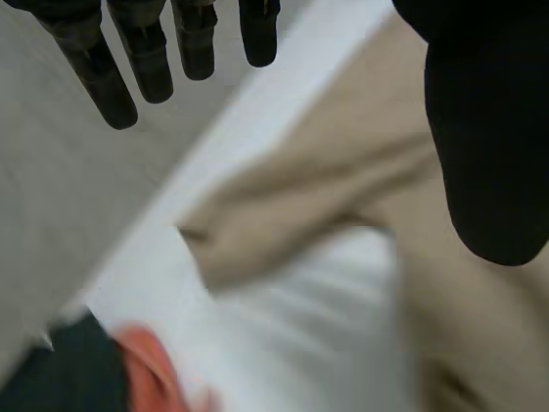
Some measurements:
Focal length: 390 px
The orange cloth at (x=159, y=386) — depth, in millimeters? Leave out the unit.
290
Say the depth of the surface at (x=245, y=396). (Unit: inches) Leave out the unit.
10.0
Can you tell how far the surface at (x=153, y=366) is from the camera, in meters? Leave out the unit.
0.304
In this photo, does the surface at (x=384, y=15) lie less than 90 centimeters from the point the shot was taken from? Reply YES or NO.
YES
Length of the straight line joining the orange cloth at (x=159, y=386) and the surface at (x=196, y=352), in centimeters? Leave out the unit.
3.6
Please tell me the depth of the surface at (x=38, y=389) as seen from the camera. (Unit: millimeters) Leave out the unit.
310
